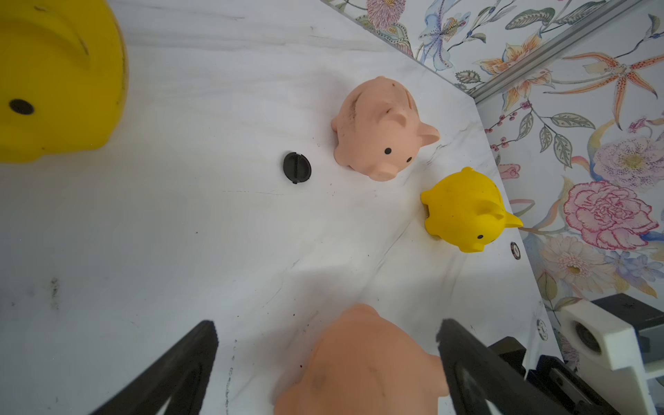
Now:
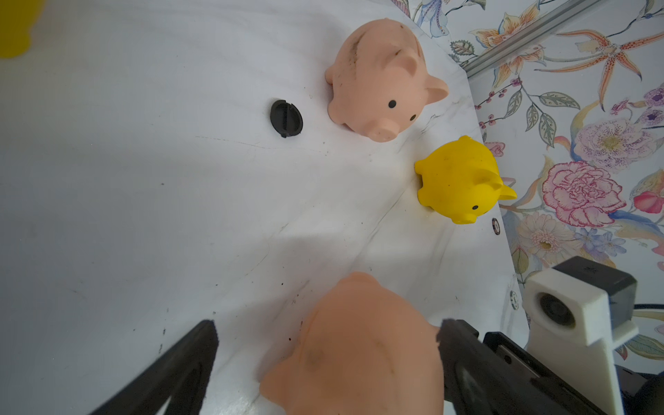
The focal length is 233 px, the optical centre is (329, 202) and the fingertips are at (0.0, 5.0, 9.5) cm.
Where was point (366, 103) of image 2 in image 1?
[365, 151]
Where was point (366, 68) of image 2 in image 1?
[363, 123]
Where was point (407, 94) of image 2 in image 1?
[400, 142]
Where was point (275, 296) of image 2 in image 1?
[287, 326]
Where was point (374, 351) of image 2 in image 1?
[368, 376]
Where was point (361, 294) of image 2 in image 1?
[359, 325]
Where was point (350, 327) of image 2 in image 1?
[348, 356]
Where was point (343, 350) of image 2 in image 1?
[342, 376]
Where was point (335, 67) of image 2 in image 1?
[338, 119]
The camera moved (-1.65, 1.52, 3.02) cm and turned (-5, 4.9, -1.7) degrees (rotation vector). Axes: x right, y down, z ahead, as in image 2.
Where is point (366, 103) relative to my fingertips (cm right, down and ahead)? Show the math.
Match in image 1: (365, 151)
Lens distortion: small, but non-square pixels can throw off triangulation
Estimated depth ≈ 22.9 cm
Right of the camera ≈ 3.6 cm
Down from the camera ≈ -9.1 cm
Offset = (right, down, depth) - fingertips = (3.6, -9.1, 22.9) - (0.0, 5.0, 9.5) = (3.6, -14.1, 13.4) cm
Would the fingertips close on that exact spot? no
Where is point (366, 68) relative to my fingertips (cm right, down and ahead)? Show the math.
Match in image 1: (363, 123)
Lens distortion: small, but non-square pixels can throw off triangulation
Estimated depth ≈ 22.0 cm
Right of the camera ≈ 3.6 cm
Down from the camera ≈ -11.8 cm
Offset = (right, down, depth) - fingertips = (3.6, -11.8, 22.0) - (0.0, 5.0, 9.5) = (3.6, -16.8, 12.5) cm
Would the fingertips close on that exact spot? no
